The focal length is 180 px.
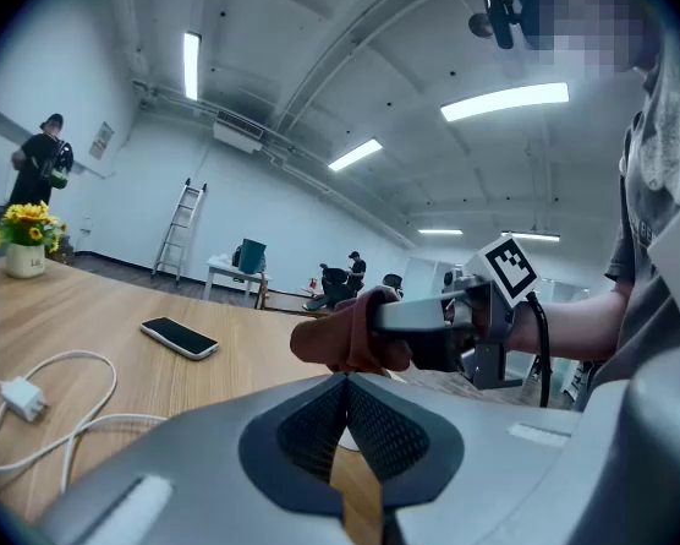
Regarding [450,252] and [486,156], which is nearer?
[486,156]

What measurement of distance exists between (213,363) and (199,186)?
388.6 cm

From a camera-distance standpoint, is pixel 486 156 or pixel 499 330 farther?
pixel 486 156

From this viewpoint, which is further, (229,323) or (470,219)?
(470,219)

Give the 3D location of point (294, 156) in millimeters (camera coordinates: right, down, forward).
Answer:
(-953, -2424, 3480)

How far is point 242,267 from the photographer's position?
1.491 meters

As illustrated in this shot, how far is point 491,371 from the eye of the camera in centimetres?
13.7

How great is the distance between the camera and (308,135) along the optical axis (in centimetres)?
328.0

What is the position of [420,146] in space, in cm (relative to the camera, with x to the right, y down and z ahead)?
(143.8, -232.2, 287.7)

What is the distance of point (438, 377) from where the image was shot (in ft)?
7.223

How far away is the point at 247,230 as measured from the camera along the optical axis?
3450mm

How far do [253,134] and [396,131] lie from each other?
2439mm

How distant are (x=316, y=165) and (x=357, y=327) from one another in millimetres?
4394

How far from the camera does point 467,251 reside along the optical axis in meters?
4.623

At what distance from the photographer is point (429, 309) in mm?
161

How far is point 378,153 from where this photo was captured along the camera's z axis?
3.427 metres

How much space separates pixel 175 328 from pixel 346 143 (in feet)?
13.499
